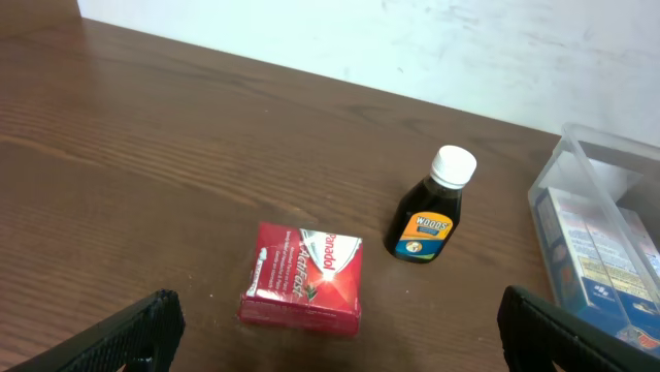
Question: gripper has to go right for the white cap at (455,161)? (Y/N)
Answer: Y.

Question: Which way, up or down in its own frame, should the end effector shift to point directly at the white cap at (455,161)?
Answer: Down.

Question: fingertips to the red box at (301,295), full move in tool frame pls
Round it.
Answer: Left: 2 cm, down: 10 cm, forward: 10 cm.

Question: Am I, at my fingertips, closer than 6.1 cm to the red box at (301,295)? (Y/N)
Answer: N.

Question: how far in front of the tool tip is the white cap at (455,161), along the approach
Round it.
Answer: Roughly 16 cm.

